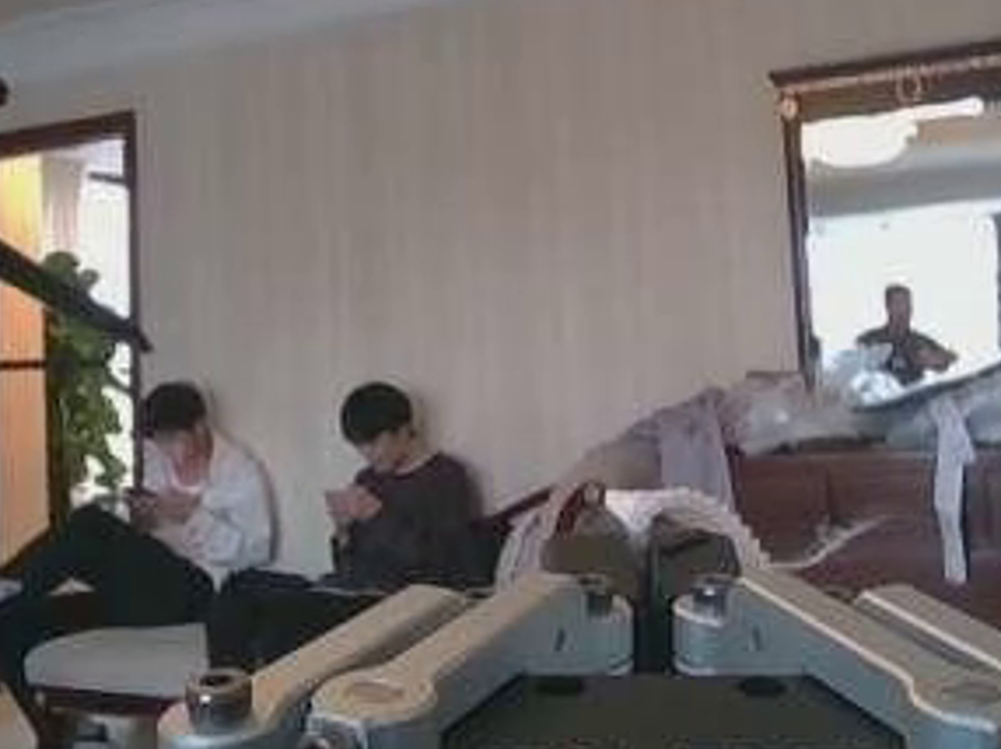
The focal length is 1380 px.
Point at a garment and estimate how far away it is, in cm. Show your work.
Position in the image: (425, 537)
Opposite edges: (356, 523), (482, 518)
Size in pixels = √((482 − 356)² + (523 − 518)²) = 126 px
Actual size ≈ 36.9 cm
Distance from the camera = focal length × actual size ÷ size in pixels = 1380 × 36.9 ÷ 126 = 404.1 cm
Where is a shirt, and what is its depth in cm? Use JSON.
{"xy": [222, 537], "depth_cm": 439.9}
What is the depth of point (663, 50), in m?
4.031
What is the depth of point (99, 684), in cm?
383.7
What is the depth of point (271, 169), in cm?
463.9
